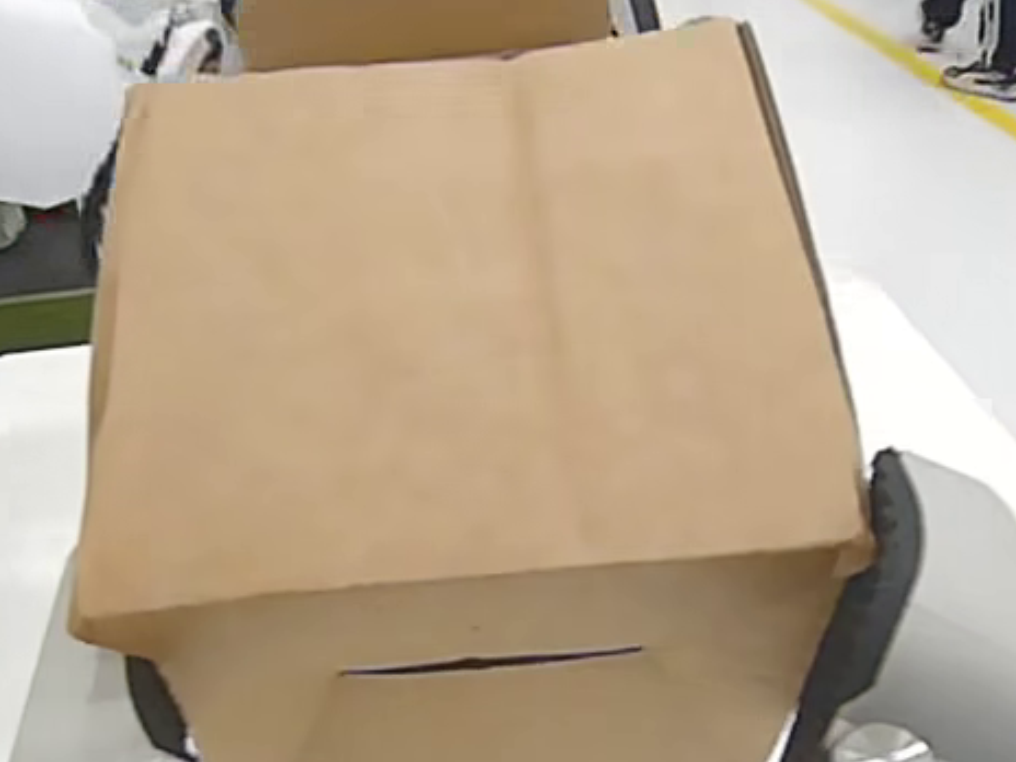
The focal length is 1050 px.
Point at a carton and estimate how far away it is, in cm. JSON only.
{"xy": [458, 342], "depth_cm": 9.8}
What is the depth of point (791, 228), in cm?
10.4
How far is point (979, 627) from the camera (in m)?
0.088
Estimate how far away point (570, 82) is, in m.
0.109
